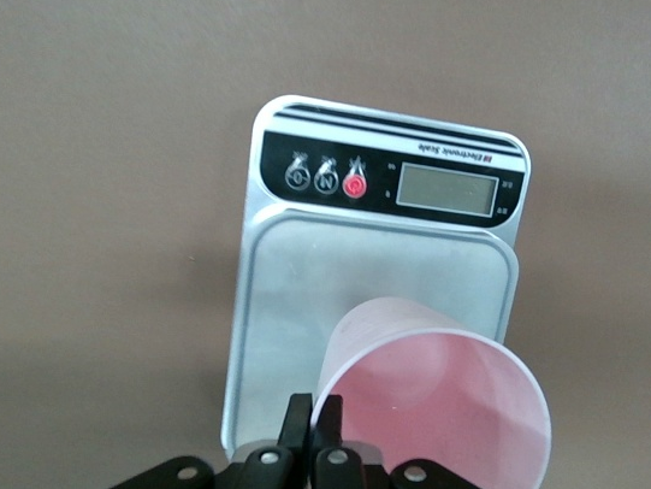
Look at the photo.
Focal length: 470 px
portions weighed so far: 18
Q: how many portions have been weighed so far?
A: 18 portions have been weighed so far.
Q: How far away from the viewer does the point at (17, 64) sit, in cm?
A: 22.6 centimetres
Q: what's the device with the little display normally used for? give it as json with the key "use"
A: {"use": "weighing things"}
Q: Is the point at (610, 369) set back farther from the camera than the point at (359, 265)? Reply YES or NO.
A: YES
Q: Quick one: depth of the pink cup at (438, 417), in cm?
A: 20.0 centimetres
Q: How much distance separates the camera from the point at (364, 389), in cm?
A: 21.9 centimetres
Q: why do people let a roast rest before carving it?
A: resting helps the meat hold on to its juices when it's cut.
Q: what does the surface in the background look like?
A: plain, brownish and smooth
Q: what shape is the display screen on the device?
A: a rectangle
